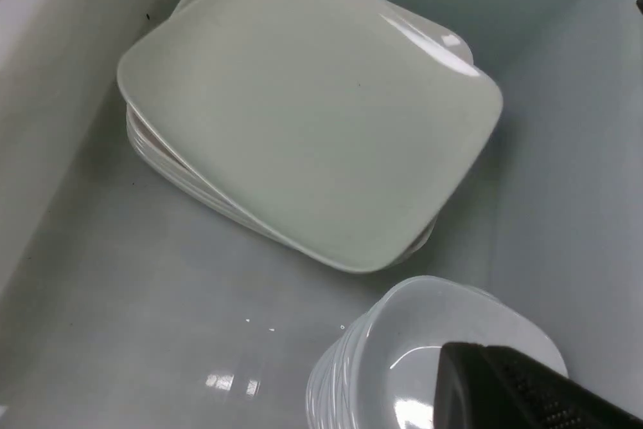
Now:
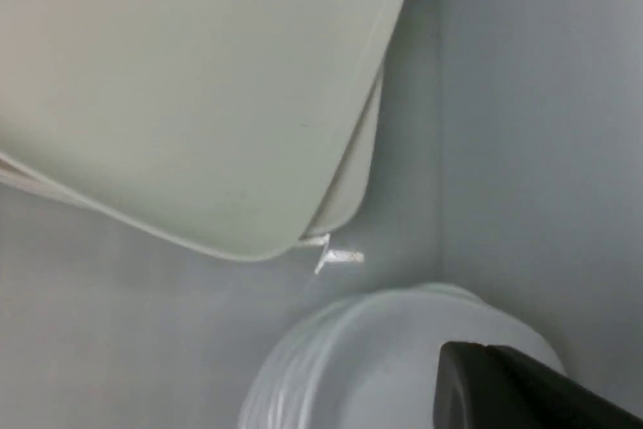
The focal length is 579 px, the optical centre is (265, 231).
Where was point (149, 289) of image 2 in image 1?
[254, 292]
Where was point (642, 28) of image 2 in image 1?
[633, 150]
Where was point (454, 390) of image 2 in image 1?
on the gripper
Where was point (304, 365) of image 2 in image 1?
[367, 323]
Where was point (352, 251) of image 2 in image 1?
hidden
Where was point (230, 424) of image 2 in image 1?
[297, 406]
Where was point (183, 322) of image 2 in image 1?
[274, 321]
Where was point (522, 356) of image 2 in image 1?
on the gripper
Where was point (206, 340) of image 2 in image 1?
[289, 338]
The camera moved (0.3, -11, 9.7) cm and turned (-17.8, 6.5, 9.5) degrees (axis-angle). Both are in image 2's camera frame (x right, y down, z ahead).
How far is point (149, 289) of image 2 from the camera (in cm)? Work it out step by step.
Same point in image 1: (254, 292)
Lens distortion: small
Corrected for the turn = (254, 292) rotated by (17.8, -6.5, -9.5) degrees = (182, 117)
Disparity in y = 117 - 289 = -172 px
Pixels from centre = 117 - 231 = -114 px
Depth = (focal length × move down - pixels from centre × move ahead) / disparity = (579 × (-11) - (-114) × 9.7) / (-172) = (-6369 - (-1105.8)) / (-172) = -5263.2 / (-172) = 30.6 cm
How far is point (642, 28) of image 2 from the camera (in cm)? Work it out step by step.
Same point in image 1: (633, 150)
Lens distortion: small
Corrected for the turn = (633, 150) rotated by (17.8, -6.5, -9.5) degrees = (547, -96)
Disparity in y = -96 - 28 = -124 px
Pixels from centre = -96 - 231 = -327 px
Depth = (focal length × move down - pixels from centre × move ahead) / disparity = (579 × (-11) - (-327) × 9.7) / (-124) = (-6369 - (-3171.9)) / (-124) = -3197.1 / (-124) = 25.8 cm
